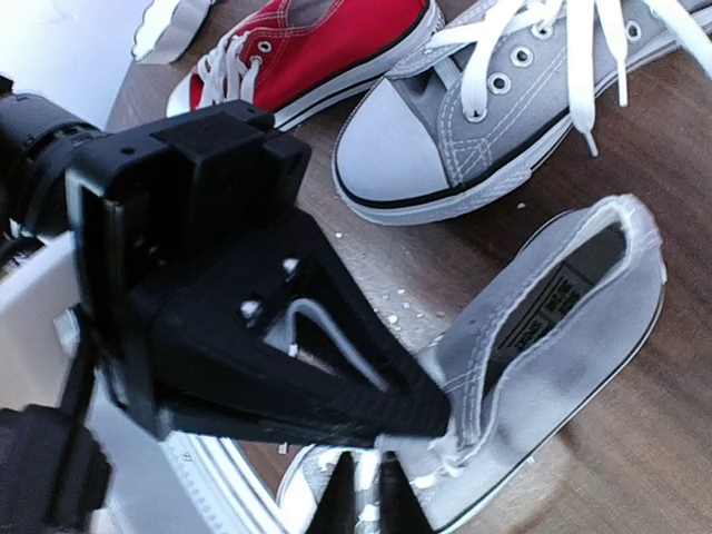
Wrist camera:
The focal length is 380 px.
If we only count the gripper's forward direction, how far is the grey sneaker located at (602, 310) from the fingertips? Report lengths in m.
0.035
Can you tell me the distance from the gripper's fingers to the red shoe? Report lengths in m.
0.224
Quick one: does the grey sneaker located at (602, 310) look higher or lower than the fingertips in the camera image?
higher
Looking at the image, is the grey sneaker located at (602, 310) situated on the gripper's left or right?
right
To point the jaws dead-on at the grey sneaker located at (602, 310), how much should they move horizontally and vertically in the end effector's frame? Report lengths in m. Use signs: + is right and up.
0.083, 0.026
